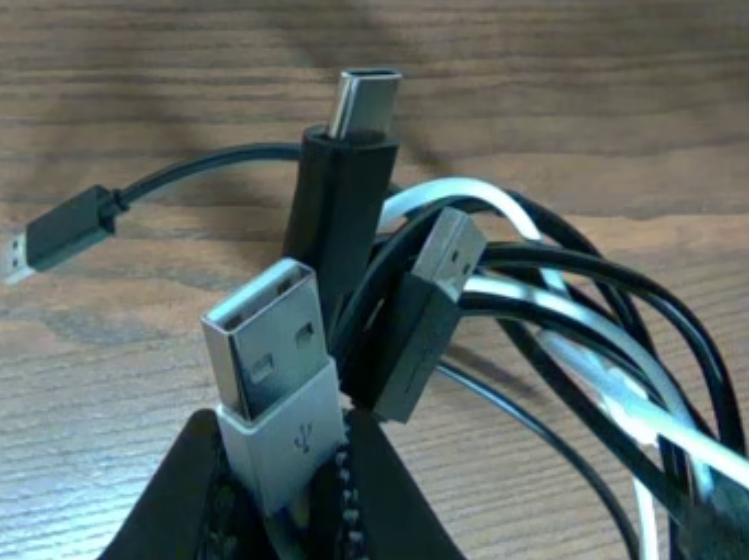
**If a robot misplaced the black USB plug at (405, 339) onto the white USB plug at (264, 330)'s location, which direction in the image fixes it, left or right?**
right

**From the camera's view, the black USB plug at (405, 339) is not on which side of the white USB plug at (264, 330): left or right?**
left

